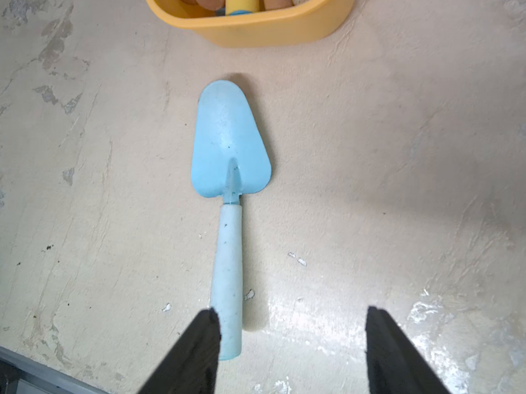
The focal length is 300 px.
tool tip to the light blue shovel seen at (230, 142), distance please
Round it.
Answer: Measured at the fingertips, my distance to the light blue shovel seen at (230, 142) is 18 cm.
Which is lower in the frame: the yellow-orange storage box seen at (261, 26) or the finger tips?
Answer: In the frame, the finger tips appear lower than the yellow-orange storage box seen at (261, 26).
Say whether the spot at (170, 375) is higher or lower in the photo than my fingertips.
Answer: The spot at (170, 375) is lower in the photo.
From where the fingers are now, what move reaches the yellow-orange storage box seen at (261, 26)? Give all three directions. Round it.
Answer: The hand-frame displacement from the fingertips to the yellow-orange storage box seen at (261, 26) is 2 cm left, 7 cm up and 17 cm forward.
